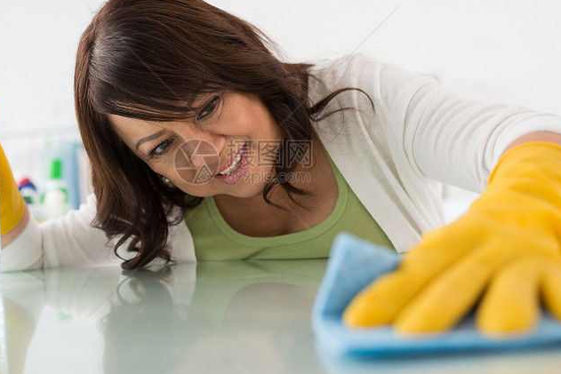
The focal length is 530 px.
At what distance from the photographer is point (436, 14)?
74.9 inches

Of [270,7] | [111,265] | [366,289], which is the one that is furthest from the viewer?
[270,7]

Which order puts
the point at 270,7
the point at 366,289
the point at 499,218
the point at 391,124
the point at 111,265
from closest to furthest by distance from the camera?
the point at 366,289 < the point at 499,218 < the point at 391,124 < the point at 111,265 < the point at 270,7

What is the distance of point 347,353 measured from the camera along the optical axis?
25cm

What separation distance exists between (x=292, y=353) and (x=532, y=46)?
219cm

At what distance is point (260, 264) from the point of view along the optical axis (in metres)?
0.79

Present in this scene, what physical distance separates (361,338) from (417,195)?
25.5 inches

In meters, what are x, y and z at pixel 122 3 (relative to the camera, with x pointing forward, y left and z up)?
(0.72, 0.22, 0.26)

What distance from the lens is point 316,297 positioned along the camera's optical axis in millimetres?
454

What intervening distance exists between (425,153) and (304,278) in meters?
0.29

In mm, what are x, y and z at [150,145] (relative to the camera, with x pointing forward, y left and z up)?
(759, 189, 61)

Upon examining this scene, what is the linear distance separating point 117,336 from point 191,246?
0.58 metres

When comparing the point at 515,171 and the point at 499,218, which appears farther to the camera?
the point at 515,171

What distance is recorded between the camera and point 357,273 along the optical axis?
1.00 ft

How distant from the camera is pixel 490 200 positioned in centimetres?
41

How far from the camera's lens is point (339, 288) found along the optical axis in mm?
301

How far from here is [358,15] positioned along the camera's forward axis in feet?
4.67

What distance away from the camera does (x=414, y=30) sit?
6.20 ft

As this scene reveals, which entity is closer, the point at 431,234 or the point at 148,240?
the point at 431,234

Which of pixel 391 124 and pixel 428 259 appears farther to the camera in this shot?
pixel 391 124

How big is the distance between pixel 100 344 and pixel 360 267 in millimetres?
172

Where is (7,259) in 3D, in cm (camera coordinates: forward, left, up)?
(89, 47, -13)

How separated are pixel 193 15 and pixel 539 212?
534 millimetres
